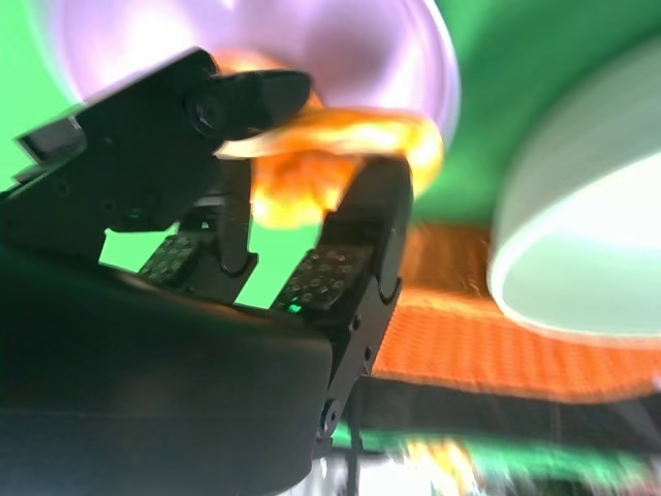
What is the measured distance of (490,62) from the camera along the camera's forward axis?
0.641 feet

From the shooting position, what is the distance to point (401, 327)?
39.2cm

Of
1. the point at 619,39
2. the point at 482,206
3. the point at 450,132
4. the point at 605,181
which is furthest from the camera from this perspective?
the point at 482,206

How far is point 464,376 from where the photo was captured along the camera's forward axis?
0.40 metres

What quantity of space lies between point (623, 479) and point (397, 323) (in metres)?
0.98

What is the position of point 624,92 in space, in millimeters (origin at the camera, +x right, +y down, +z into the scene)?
(111, -59, 152)

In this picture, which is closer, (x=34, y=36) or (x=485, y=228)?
(x=34, y=36)

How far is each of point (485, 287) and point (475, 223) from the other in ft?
0.21

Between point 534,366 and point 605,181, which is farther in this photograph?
point 534,366

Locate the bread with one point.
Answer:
(331, 144)

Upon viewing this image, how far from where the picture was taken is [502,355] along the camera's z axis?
416 millimetres

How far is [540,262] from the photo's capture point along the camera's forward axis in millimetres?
274

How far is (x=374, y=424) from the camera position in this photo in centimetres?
87.5

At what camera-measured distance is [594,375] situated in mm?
432

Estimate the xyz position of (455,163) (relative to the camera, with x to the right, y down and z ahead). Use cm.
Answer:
(7.8, -5.4, 25.9)

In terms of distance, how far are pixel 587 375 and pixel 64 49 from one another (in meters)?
0.53

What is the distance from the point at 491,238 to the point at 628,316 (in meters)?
0.10

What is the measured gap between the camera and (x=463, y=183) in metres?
0.28
